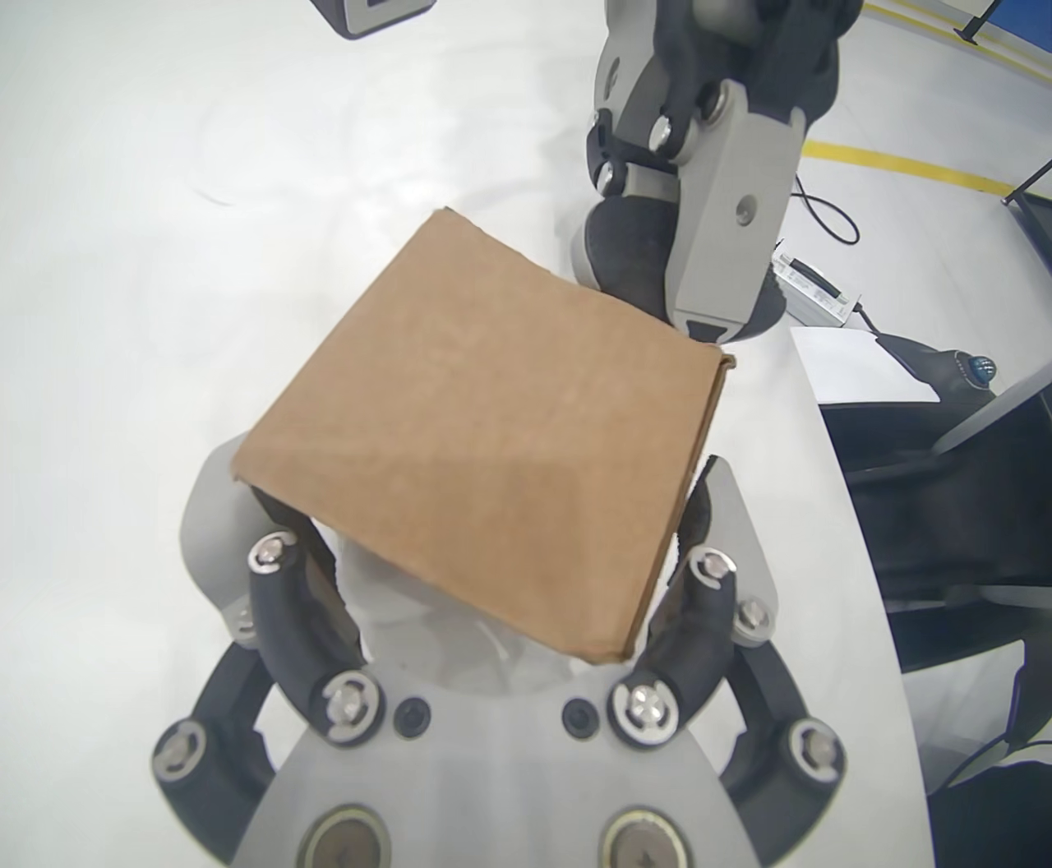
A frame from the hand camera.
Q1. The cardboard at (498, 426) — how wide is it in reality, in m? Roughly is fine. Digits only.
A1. 0.08

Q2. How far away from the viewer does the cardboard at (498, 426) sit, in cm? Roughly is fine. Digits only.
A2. 8

